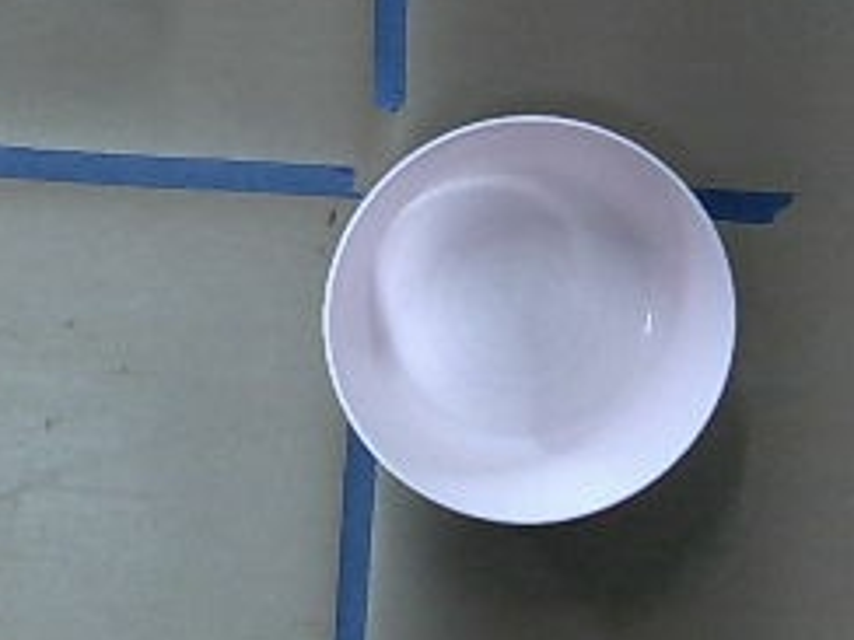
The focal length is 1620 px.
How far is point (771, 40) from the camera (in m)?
0.504
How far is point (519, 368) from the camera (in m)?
0.513
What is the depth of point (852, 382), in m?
0.515
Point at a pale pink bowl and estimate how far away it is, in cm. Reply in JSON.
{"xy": [533, 316], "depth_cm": 51.1}
